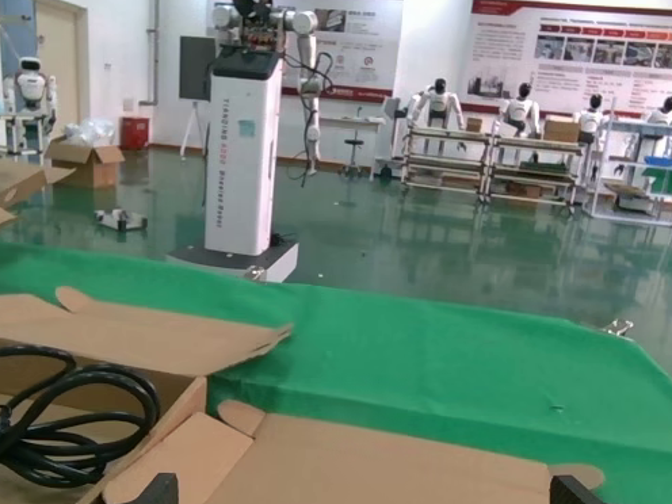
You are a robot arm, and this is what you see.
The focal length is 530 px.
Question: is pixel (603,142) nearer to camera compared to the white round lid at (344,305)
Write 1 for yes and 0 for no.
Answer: I don't see any white round lid in this image.

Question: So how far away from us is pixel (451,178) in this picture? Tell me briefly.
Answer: The depth is 628 centimeters.

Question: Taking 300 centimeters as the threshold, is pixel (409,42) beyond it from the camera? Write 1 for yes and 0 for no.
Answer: 1

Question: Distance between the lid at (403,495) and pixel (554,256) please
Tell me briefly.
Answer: Close to 419 centimeters.

